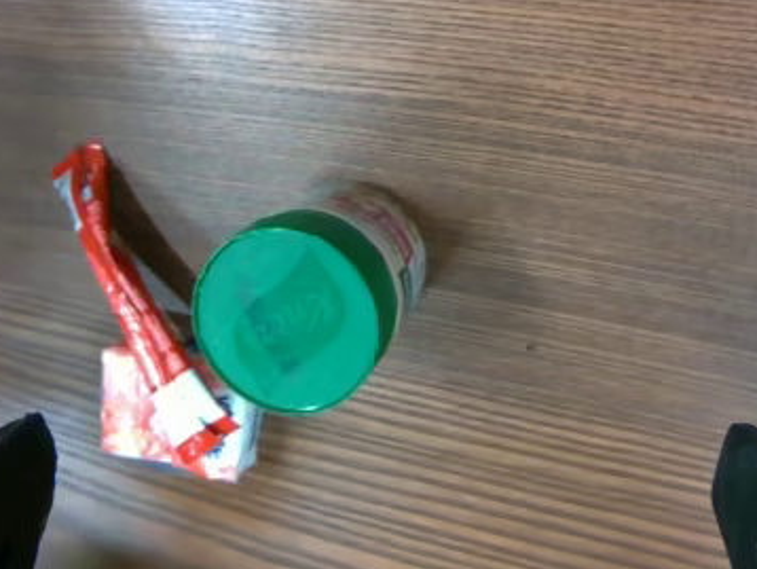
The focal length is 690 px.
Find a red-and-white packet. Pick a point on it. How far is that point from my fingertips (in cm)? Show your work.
Where the fingertips would meet: at (383, 455), depth ≈ 9.5 cm
Red-and-white packet: at (191, 419), depth ≈ 29.6 cm
Forward = object depth - fingertip depth = 29.6 - 9.5 = 20.1 cm
Right of the fingertips ≈ -8.3 cm
Down from the fingertips ≈ 5.9 cm
Distance = sqrt(forward^2 + right^2 + down^2) = sqrt(20.1^2 + (-8.3)^2 + 5.9^2) = 22.5 cm
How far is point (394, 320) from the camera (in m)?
0.23
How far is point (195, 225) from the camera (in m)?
0.32
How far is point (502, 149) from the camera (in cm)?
28.2
